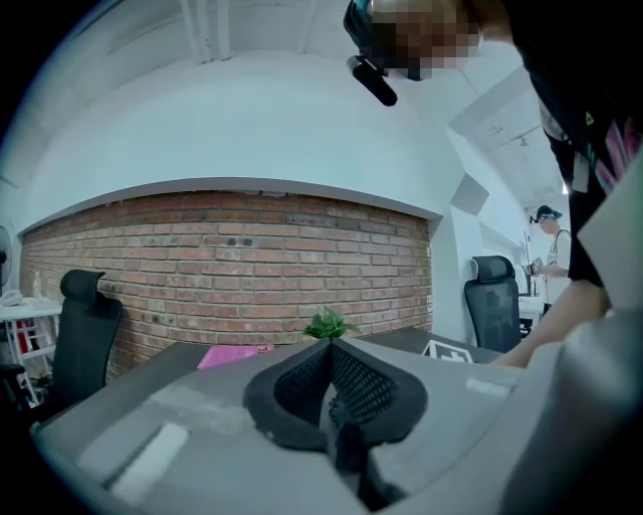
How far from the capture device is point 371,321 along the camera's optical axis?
2.332 ft

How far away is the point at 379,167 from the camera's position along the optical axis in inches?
26.17

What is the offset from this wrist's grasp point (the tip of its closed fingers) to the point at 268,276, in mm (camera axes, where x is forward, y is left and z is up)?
(503, 245, -9)

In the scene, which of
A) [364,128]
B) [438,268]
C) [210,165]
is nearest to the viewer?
[210,165]

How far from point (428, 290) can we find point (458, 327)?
0.289 m

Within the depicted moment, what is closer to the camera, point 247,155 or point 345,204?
point 247,155

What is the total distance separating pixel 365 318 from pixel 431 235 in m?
0.694

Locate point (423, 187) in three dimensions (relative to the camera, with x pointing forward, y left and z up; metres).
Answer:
(0.746, -0.579, 0.435)

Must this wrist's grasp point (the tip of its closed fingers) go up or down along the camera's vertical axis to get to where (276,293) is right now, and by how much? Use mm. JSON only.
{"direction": "down", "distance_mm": 81}

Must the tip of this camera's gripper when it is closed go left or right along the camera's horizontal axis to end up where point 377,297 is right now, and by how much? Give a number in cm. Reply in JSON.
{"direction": "right", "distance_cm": 25.8}

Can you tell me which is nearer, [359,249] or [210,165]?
[210,165]

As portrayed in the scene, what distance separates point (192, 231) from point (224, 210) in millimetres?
176

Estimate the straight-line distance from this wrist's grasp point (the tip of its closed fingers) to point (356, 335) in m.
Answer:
0.665

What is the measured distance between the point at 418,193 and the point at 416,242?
0.295 meters

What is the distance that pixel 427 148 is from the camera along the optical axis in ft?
2.649

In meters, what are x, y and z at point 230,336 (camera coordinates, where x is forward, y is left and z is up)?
(0.539, 0.397, -0.316)

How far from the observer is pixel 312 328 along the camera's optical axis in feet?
1.532

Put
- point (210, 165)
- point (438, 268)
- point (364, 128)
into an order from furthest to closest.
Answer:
point (438, 268) > point (364, 128) > point (210, 165)

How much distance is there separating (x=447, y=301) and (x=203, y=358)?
3.879 ft

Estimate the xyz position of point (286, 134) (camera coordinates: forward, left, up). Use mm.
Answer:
(552, 171, 573)

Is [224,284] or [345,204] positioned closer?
[224,284]

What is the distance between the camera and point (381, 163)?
2.206 feet

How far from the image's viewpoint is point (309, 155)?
1.868ft

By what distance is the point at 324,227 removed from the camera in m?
0.700

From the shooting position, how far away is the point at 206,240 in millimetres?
555

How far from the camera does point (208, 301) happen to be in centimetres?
53.2

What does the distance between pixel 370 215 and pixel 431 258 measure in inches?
20.13
